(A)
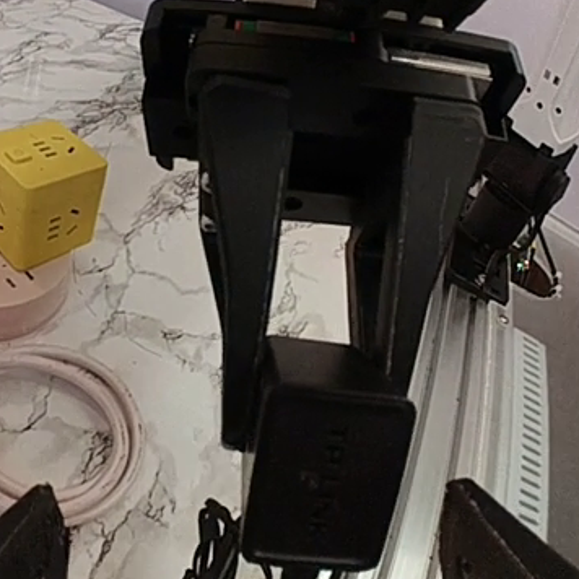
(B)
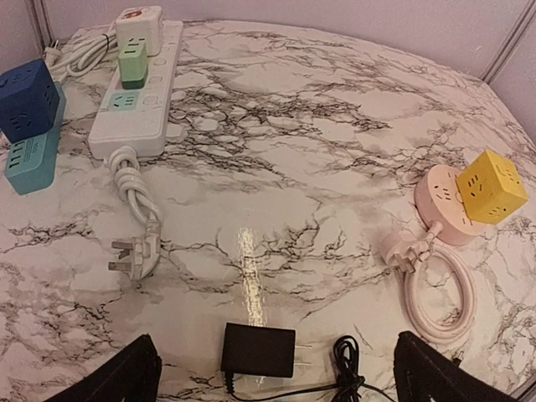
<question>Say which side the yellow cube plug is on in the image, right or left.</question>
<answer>right</answer>
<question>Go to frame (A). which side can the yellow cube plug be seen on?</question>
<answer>left</answer>
